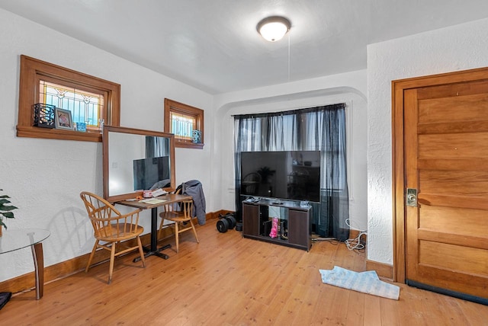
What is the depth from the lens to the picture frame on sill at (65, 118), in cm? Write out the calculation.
Edges: (64, 108), (64, 129)
True span across the line of sight ~ 22.0 cm
Apparent span = 129 - 108 = 21 px
Focal length ~ 230 px
Depth = focal length * true span / apparent span = 230 * 22.0 / 21 = 241.0 cm
